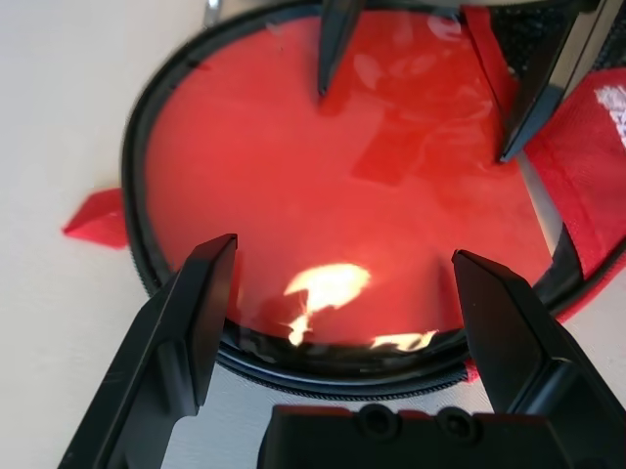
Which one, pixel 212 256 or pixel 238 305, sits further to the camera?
pixel 238 305

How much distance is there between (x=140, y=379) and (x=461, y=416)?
2.11 inches

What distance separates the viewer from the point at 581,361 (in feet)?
0.249

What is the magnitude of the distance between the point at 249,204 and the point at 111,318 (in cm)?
7.4

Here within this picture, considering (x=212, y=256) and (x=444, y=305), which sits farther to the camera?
(x=444, y=305)

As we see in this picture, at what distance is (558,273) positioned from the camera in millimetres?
149

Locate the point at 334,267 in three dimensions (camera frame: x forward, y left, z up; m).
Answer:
(0.147, -0.008, -0.011)

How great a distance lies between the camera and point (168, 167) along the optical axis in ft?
0.513

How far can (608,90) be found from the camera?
165 millimetres

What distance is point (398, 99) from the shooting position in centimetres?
17.8

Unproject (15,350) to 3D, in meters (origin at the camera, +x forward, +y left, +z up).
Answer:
(0.156, 0.120, -0.046)

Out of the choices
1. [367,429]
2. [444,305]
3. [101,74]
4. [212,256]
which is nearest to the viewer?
[367,429]

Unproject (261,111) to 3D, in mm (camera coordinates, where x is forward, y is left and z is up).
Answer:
(171, 22, 55)

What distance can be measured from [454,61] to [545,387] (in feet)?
0.517

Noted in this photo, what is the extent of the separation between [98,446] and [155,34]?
218 mm

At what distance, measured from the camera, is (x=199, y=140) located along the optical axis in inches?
6.33

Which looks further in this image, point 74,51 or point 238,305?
point 74,51

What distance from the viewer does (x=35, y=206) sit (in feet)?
0.589

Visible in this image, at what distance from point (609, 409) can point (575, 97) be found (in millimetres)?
149

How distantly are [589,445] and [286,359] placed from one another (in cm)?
9.1

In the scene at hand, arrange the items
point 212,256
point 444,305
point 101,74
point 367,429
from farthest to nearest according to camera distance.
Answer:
point 101,74 → point 444,305 → point 212,256 → point 367,429

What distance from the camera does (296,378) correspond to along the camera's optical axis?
5.30 inches

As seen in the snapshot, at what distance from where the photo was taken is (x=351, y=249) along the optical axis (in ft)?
0.486
